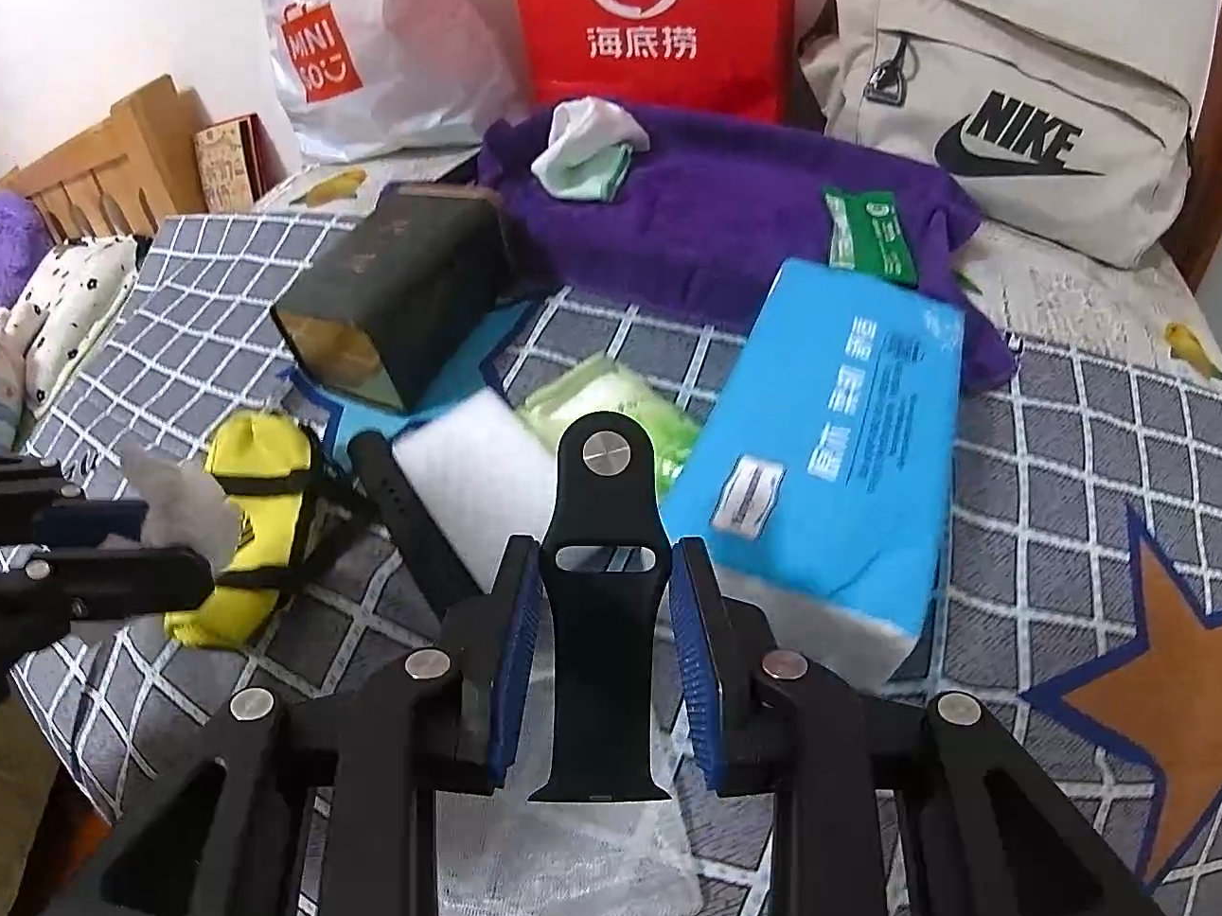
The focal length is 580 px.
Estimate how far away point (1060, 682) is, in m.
0.152
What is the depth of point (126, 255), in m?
0.921
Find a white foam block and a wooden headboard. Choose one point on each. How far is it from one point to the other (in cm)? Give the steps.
White foam block: pixel (475, 464), depth ≈ 21.7 cm
Wooden headboard: pixel (128, 173), depth ≈ 75.7 cm
Gap in the image plane ≈ 96.8 cm
Depth gap = 75.7 - 21.7 = 54.0 cm
Distance = √(gap in the image plane² + depth gap²) = √(96.8² + 54.0²) = 110.8 cm
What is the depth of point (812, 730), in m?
0.064
